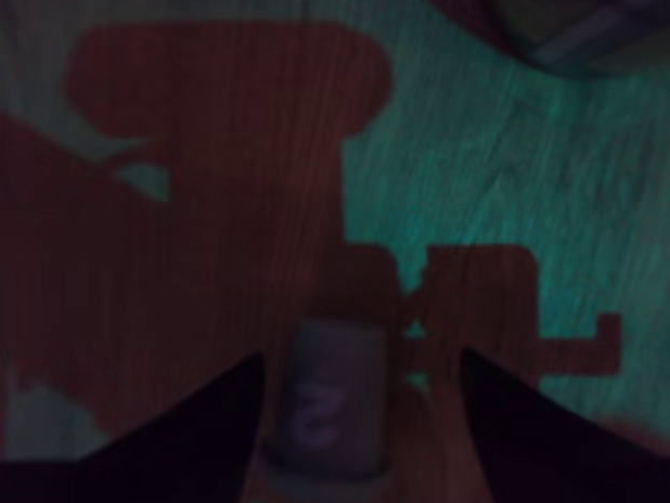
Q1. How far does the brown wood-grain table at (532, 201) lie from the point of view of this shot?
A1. The range from the camera to the brown wood-grain table at (532, 201) is 137 millimetres.

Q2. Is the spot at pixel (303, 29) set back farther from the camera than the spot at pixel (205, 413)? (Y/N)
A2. Y

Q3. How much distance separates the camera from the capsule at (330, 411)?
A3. The z-distance from the camera to the capsule at (330, 411) is 128 millimetres.

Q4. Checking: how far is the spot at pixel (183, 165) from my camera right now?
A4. From the lens, the spot at pixel (183, 165) is about 145 millimetres away.

